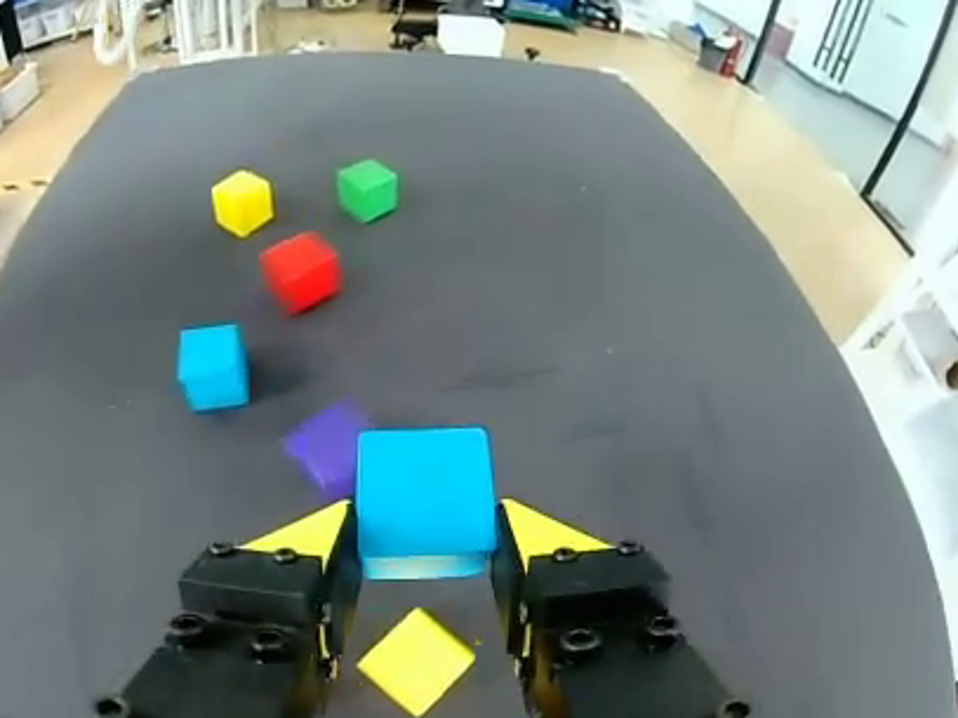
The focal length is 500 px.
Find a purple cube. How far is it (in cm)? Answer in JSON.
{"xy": [326, 443], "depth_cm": 20.2}
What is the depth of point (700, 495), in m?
0.234
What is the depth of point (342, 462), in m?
0.198
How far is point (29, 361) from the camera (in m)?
0.232
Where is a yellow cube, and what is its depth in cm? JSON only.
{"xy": [243, 196], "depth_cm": 30.6}
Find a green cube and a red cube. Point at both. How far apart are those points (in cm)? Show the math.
Green cube: at (368, 184), depth ~ 32.5 cm
Red cube: at (300, 267), depth ~ 26.9 cm
Difference across the image ~ 6.9 cm
Depth difference = 32.5 - 26.9 = 5.6 cm
Straight-line distance = sqrt(difference across the image**2 + depth difference**2) = sqrt(6.9**2 + 5.6**2) = 8.9 cm
